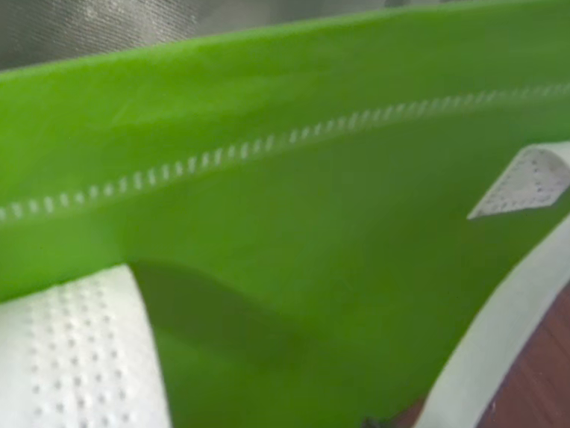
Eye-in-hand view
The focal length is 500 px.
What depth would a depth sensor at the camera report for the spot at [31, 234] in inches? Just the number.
2.9
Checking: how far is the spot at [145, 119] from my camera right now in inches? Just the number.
2.8
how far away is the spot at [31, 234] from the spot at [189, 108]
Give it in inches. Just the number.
1.2
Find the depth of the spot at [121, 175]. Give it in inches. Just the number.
3.0
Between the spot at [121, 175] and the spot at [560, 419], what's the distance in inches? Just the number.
12.8
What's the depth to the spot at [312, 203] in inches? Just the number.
4.0
